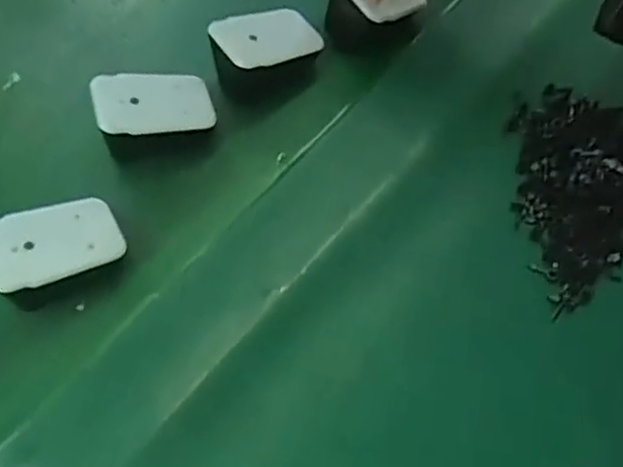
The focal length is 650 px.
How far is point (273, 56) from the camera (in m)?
0.406
